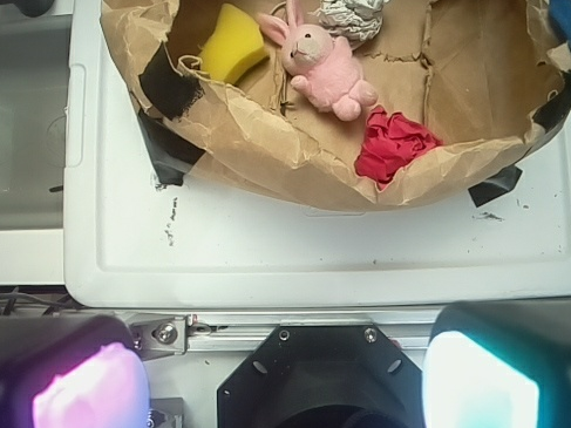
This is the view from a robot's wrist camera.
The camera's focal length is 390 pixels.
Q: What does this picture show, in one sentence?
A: It shows a robot's view of an open brown paper container holding a few small colourful items on a white surface.
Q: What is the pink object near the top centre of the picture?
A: A toy rabbit
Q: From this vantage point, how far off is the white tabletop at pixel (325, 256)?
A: approx. 28.2 cm
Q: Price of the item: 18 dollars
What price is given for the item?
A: 18 dollars
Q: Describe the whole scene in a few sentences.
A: A brown paper bag, opened out and held down with black tape, sits on a white plastic surface with several small items inside it. Among them are a pink toy rabbit, a yellow sponge-like piece, a crumpled red piece and a crumpled silvery piece. Dark gripper parts with glowing pink and cyan areas show along the bottom of the view.
